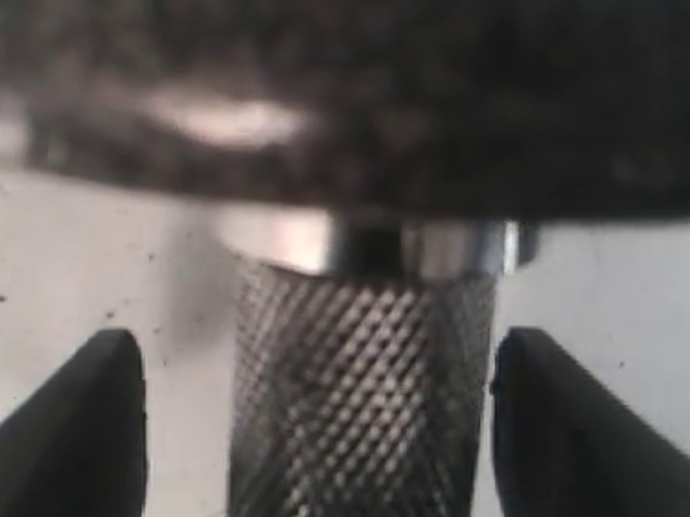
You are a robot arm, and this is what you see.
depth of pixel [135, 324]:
0.13 metres
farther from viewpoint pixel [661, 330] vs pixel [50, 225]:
Pixel [661, 330]
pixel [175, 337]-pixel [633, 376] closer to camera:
Pixel [175, 337]
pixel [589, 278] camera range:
0.16 metres
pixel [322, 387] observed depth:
0.08 metres
